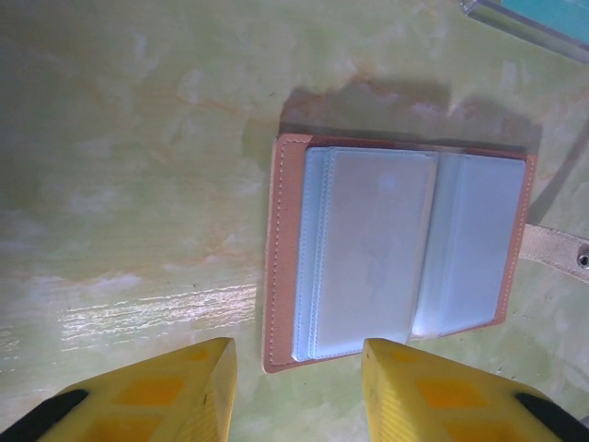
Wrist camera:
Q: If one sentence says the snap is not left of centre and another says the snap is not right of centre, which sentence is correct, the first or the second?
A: the first
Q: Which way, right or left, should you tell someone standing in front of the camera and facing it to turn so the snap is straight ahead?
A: left
